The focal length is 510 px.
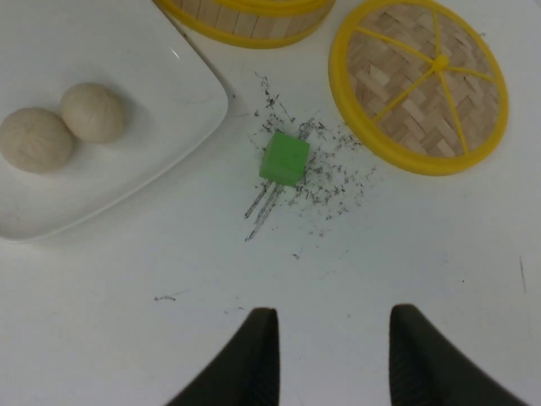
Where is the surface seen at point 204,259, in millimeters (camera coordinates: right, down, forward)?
(-58, 50, 455)

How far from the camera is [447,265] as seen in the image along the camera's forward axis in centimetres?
51.6

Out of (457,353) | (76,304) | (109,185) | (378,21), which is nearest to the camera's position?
(457,353)

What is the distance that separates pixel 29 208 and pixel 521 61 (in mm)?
595

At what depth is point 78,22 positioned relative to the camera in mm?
495

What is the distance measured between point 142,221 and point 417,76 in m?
0.324

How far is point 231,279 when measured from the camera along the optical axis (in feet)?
1.493

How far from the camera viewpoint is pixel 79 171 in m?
0.448

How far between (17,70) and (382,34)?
0.363 metres

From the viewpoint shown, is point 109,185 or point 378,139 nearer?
point 109,185

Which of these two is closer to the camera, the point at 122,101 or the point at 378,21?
the point at 122,101

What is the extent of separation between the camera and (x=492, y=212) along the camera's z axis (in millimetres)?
554

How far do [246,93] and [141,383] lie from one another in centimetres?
28.8

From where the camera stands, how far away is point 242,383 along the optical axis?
0.082 meters

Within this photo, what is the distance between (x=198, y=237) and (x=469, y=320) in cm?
28.1

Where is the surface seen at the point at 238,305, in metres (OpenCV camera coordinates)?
(-0.028, 0.090, 0.449)

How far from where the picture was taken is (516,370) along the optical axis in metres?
0.494

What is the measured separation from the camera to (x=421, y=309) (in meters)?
0.492

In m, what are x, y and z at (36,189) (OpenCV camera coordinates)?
(-0.189, -0.011, 0.434)

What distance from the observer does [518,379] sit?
1.612 ft

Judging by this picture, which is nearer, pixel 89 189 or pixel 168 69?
pixel 89 189

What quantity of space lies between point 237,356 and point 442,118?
1.664ft

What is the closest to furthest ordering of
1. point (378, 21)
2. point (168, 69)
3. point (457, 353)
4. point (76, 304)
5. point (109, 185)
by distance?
point (457, 353) → point (76, 304) → point (109, 185) → point (168, 69) → point (378, 21)
